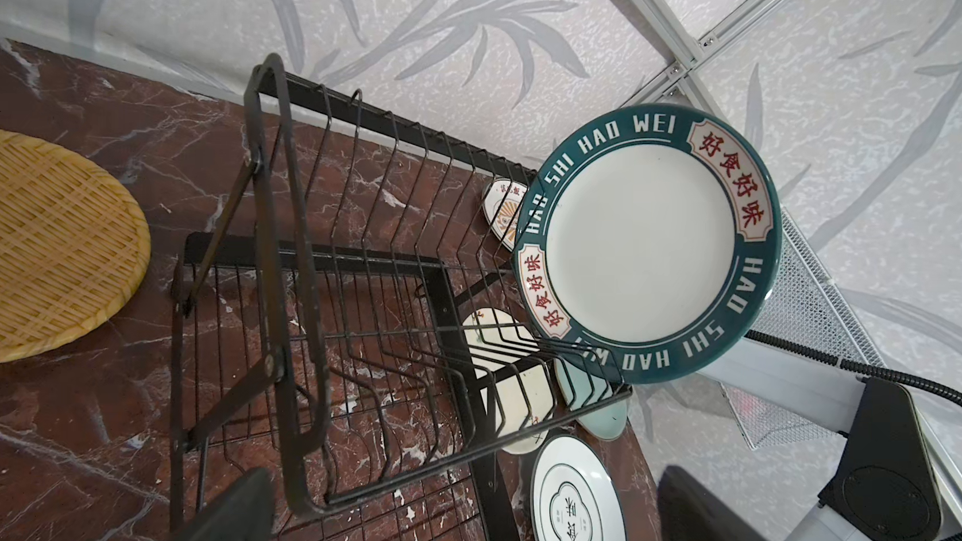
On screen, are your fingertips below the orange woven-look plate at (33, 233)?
Yes.
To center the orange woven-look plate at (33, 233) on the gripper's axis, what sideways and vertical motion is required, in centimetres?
33.7 cm to the left, then 2.5 cm down.
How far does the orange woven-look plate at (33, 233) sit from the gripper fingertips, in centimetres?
Roughly 40.2 cm.
